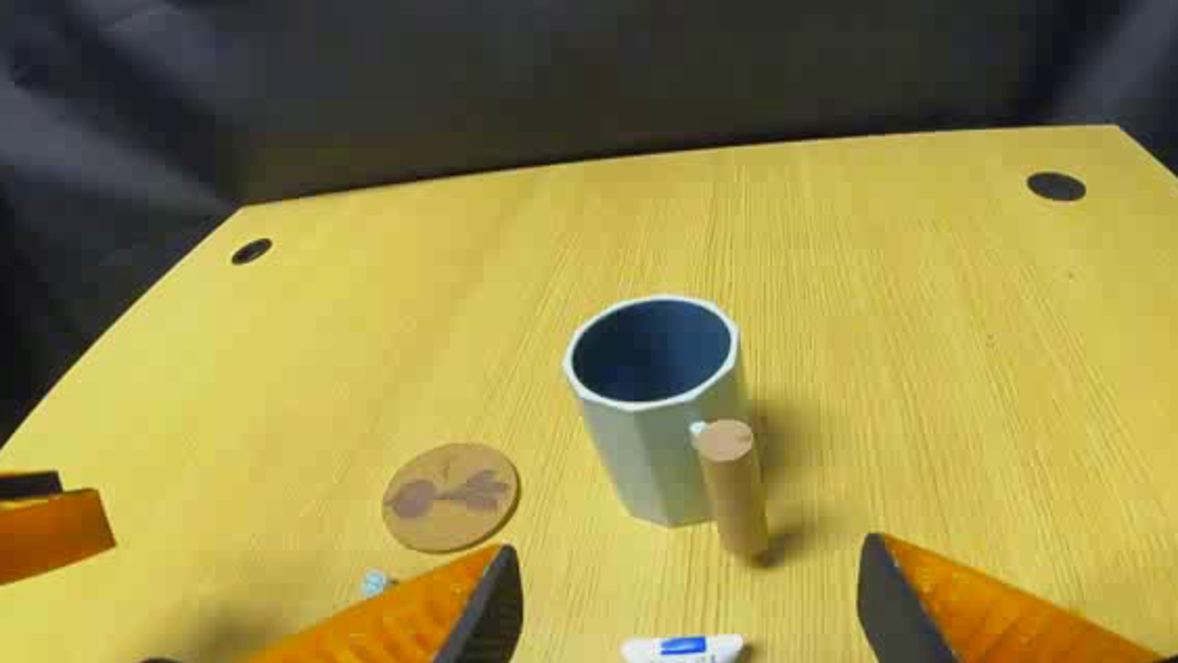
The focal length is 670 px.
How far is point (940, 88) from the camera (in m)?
0.660
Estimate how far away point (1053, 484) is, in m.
0.271
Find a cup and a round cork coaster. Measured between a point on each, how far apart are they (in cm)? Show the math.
Cup: pixel (651, 360), depth: about 32.4 cm
Round cork coaster: pixel (457, 482), depth: about 33.6 cm
Difference across the image: about 13.7 cm
Depth difference = 33.6 - 32.4 = 1.2 cm
Distance = sqrt(difference across the image^2 + depth difference^2) = sqrt(13.7^2 + 1.2^2) = 13.8 cm
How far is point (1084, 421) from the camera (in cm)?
29.8
